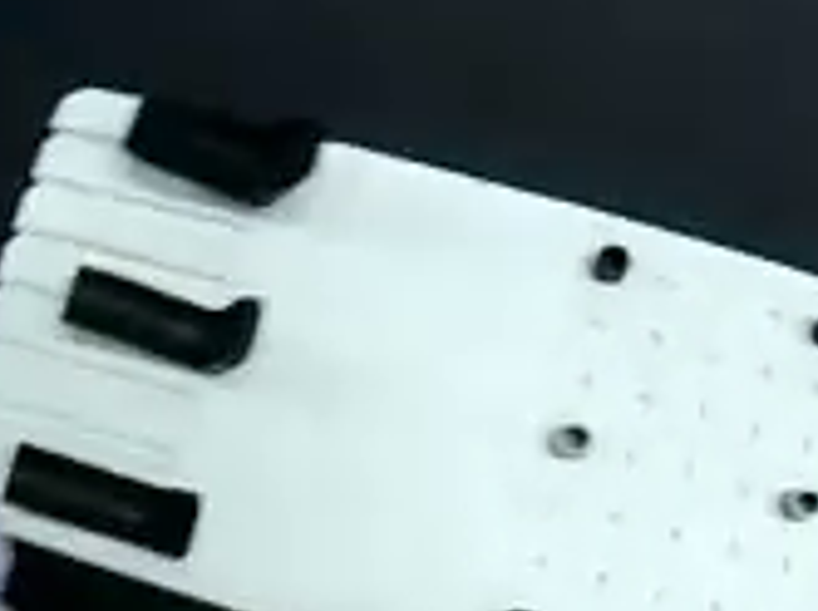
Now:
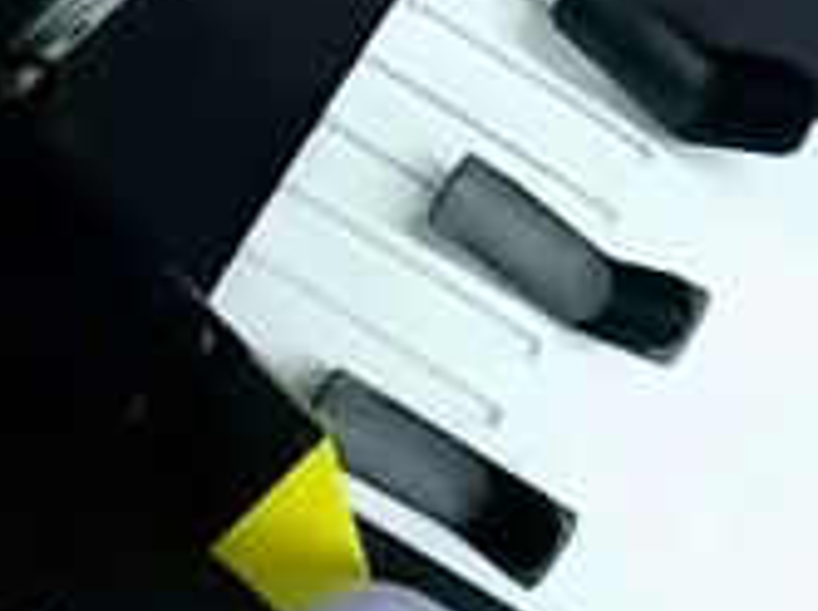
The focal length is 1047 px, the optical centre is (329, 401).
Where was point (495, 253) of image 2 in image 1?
[130, 333]
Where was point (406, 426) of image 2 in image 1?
[84, 475]
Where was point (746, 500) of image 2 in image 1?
[398, 467]
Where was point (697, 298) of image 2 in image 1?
[256, 308]
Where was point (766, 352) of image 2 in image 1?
[373, 340]
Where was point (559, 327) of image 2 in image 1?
[198, 375]
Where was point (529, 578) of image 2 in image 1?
[173, 550]
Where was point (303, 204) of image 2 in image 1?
out of view
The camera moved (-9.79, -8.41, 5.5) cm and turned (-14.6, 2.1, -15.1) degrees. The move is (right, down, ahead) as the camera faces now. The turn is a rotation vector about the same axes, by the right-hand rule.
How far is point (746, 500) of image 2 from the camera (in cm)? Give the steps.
In image 1: (398, 467)
Lens distortion: too large to triangulate
Estimated depth ≈ 26.5 cm
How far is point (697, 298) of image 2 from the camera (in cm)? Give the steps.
In image 1: (256, 308)
Lens distortion: too large to triangulate
Estimated depth ≈ 22.5 cm
